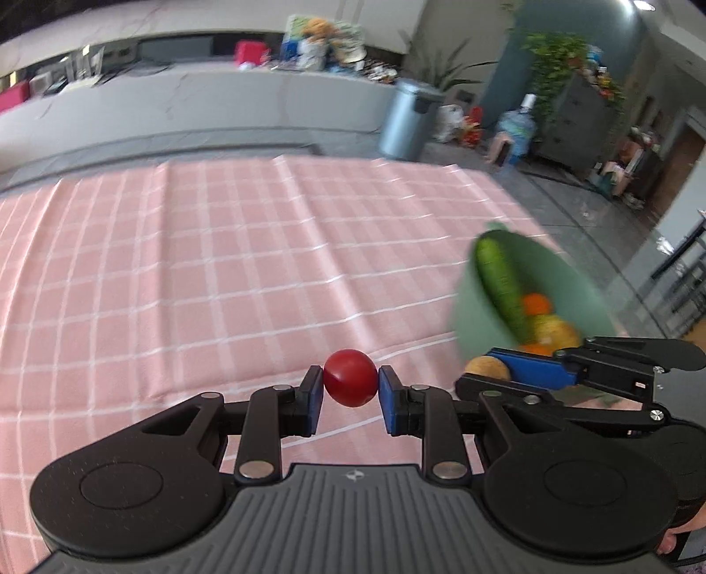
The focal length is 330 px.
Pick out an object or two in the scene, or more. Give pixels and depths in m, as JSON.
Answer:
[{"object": "small red tomato", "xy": [351, 378], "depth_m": 0.136}, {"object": "pink checked tablecloth", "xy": [221, 265], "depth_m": 0.294}, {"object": "grey bin", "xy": [408, 119], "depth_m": 1.366}]

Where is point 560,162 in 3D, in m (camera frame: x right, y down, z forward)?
(1.910, -1.238, 2.424)

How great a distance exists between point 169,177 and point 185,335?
0.816ft

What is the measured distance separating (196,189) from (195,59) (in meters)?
1.501

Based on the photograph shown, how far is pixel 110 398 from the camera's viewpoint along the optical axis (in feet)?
0.602

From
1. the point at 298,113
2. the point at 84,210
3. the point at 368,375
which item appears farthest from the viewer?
the point at 298,113

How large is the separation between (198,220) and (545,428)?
1.168 ft

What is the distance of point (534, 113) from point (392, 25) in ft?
4.514

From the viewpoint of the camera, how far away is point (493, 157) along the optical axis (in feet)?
6.194

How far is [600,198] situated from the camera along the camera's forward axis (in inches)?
103.29

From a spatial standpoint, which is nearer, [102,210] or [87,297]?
[87,297]

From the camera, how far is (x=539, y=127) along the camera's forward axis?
2.077m

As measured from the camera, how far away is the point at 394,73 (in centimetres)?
151.1

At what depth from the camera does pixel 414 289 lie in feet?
1.104

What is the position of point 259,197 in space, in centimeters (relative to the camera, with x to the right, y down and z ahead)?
(-11.6, -12.0, 37.7)

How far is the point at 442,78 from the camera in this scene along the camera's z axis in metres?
1.575

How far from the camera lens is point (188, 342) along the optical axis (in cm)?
23.4

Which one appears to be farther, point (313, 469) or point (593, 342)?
point (593, 342)
